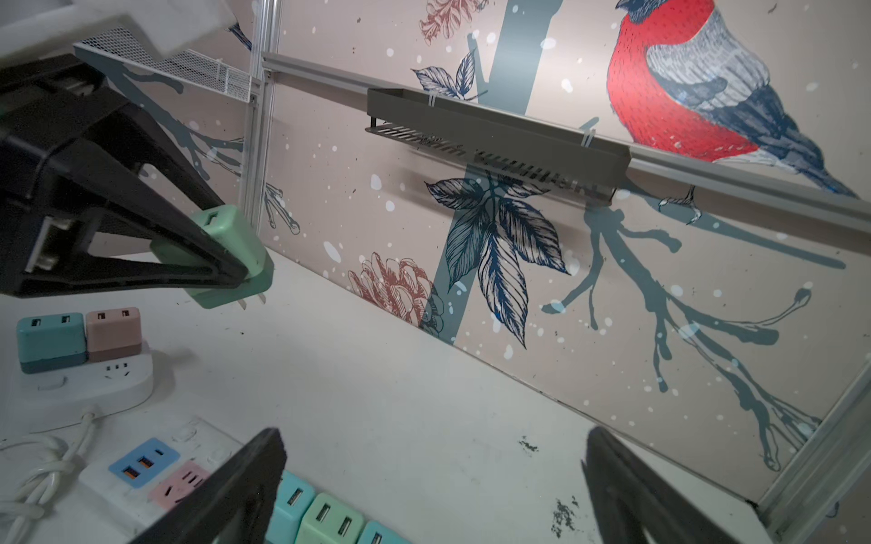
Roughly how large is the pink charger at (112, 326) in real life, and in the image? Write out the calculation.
Actual size ≈ 5.1 cm
Opposite edges: (111, 309), (116, 358)
Size in pixels = √((116 - 111)² + (358 - 309)²) = 49 px
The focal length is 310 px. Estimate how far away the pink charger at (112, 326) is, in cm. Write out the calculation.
Depth = focal length · actual size / size in pixels = 310 · 5.1 / 49 = 32.3 cm
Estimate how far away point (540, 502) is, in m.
0.367
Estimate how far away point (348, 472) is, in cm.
32.9
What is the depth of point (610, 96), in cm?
50.3
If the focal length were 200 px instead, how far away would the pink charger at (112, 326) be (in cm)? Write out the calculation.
Depth = focal length · actual size / size in pixels = 200 · 5.1 / 49 = 20.8 cm
